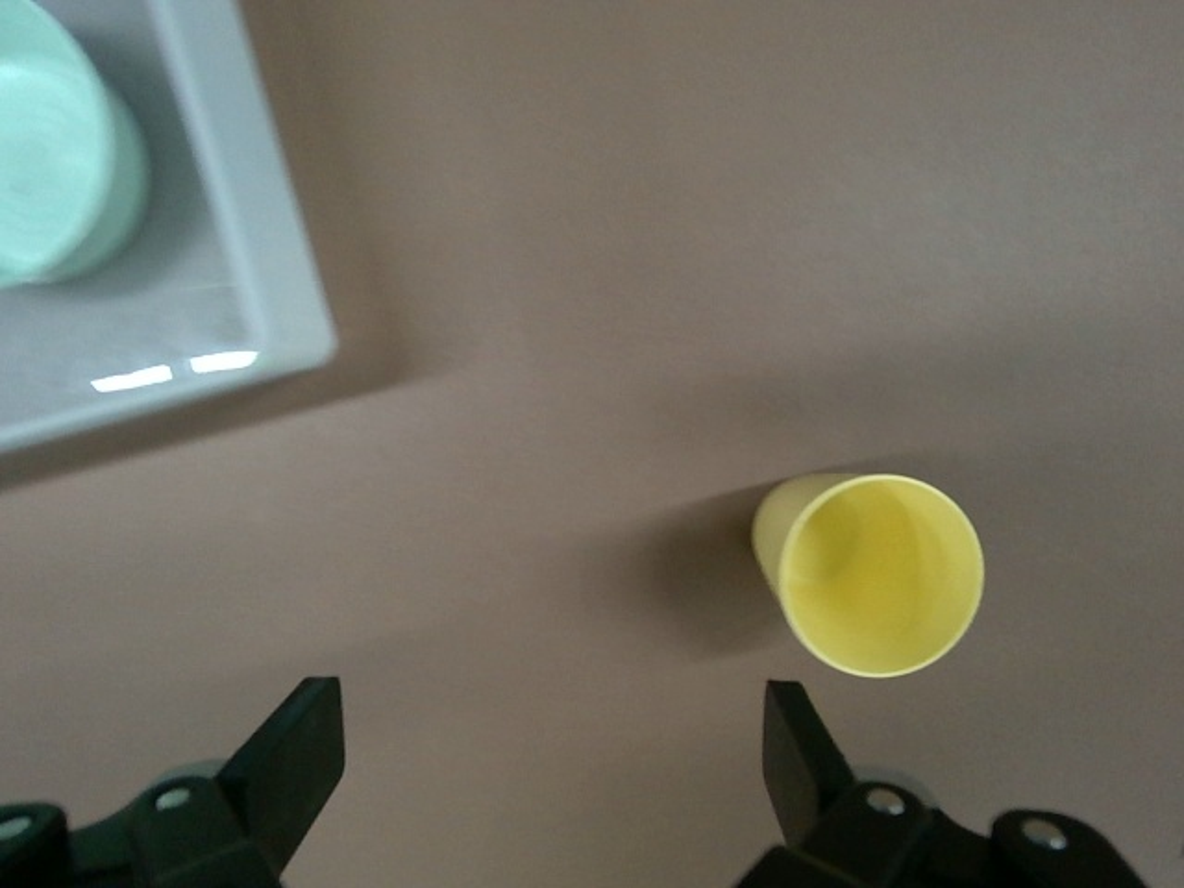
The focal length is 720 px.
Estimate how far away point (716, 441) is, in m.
0.34
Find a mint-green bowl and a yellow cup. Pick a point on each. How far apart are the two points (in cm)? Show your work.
Mint-green bowl: pixel (52, 167), depth ≈ 31.9 cm
Yellow cup: pixel (877, 574), depth ≈ 31.3 cm
Offset in the image plane ≈ 41.0 cm
Depth offset = 31.9 − 31.3 = 0.6 cm
Distance = √(offset in the image plane² + depth offset²) = √(41.0² + 0.6²) = 41.0 cm
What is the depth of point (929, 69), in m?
0.33
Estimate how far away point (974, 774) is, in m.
0.35
